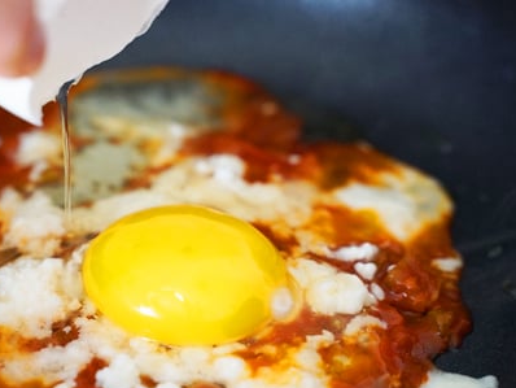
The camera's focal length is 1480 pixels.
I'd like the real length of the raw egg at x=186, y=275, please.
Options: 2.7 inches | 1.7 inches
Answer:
1.7 inches
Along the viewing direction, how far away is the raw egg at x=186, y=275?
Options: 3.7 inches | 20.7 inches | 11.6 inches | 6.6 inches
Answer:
11.6 inches
